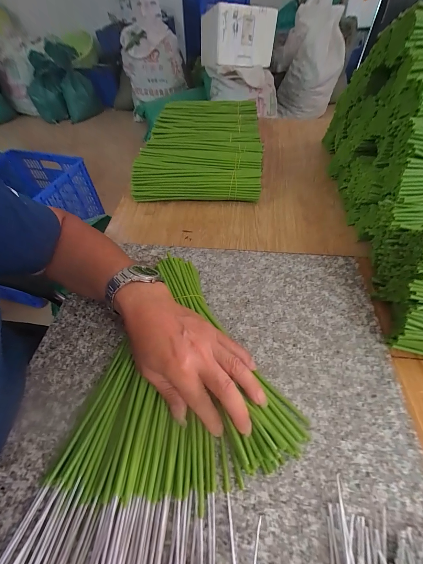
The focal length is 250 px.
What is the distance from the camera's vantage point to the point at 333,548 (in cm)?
21.1

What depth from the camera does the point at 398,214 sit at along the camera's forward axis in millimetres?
344

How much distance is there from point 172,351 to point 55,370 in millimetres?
181

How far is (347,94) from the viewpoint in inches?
20.25

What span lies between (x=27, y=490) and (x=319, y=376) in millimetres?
325

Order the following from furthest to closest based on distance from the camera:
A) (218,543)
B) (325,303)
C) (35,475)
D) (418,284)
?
1. (325,303)
2. (418,284)
3. (35,475)
4. (218,543)

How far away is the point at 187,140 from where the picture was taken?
0.579 metres

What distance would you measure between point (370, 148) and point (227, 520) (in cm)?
58.1

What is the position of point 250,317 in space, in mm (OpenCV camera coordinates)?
(55, 50, 348)

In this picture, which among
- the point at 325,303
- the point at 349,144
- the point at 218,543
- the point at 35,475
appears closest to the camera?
the point at 218,543

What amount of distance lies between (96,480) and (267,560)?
0.164 meters

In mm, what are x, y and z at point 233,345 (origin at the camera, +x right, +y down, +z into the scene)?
(25, 72, 281)

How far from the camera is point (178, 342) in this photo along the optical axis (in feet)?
0.797

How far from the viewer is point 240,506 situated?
0.748ft

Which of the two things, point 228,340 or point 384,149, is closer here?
point 228,340

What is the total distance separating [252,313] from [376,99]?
1.428ft

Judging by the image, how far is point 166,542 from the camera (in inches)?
8.51

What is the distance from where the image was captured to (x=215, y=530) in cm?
21.9

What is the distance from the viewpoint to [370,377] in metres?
0.294

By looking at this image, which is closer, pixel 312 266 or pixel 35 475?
pixel 35 475

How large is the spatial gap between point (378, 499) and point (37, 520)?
12.36 inches

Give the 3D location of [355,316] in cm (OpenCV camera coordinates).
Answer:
(20.0, 4.9, 34.3)

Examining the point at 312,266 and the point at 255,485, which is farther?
the point at 312,266
